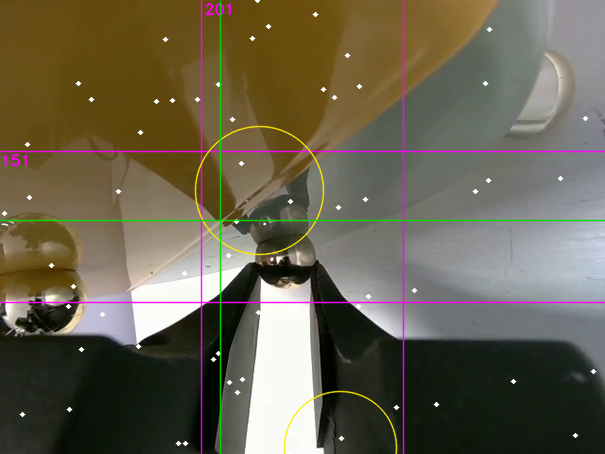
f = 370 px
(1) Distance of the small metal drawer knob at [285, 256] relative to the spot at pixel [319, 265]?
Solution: 1.7 cm
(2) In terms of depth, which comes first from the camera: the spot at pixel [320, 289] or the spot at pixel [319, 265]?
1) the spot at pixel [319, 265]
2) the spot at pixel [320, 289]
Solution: 2
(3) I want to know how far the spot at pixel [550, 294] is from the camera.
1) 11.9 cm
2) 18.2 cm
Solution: 1
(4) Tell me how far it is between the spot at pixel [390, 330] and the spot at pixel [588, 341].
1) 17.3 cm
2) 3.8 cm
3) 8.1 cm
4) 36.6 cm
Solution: 3
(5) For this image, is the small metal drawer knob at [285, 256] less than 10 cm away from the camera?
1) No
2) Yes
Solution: 1
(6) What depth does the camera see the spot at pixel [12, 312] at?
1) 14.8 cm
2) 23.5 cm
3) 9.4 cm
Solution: 3
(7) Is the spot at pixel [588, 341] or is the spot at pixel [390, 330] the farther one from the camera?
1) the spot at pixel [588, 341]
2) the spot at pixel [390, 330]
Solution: 2
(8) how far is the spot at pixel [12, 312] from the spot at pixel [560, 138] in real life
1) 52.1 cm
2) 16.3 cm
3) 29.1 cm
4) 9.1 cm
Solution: 2
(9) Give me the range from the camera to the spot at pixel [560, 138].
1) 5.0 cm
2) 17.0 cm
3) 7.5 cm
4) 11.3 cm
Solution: 4
